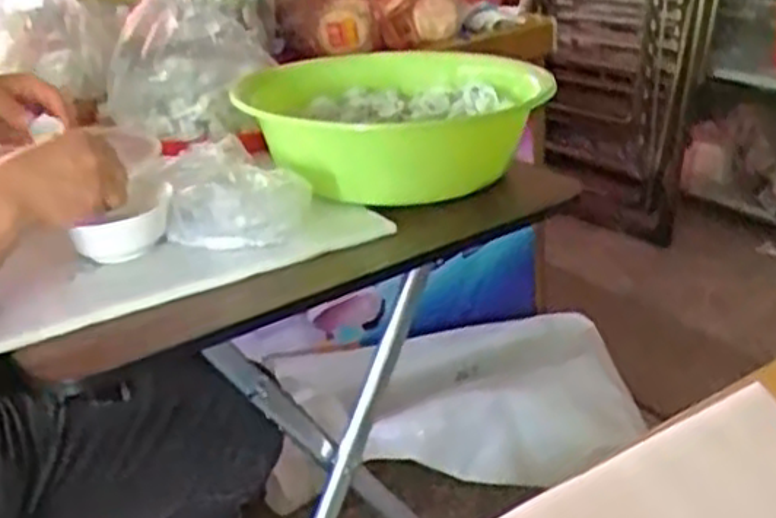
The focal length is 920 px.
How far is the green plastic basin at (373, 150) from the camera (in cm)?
103.7
